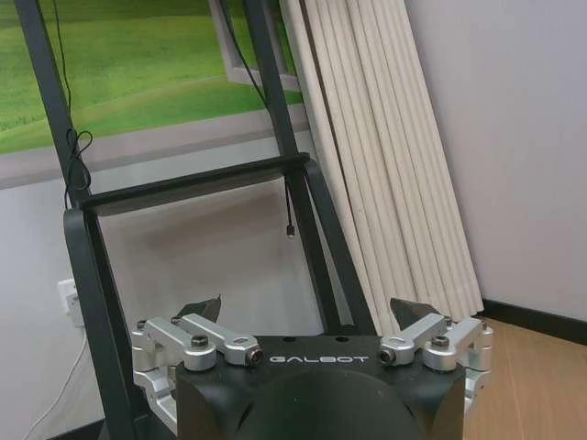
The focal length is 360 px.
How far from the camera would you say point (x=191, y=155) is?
approx. 1.010 metres
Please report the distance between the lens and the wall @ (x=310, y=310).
approx. 1.101 metres
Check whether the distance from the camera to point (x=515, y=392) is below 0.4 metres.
nope
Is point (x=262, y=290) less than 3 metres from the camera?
yep
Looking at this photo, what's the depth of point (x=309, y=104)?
approx. 1.007 metres
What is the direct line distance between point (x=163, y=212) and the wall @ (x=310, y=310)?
approx. 0.521 metres
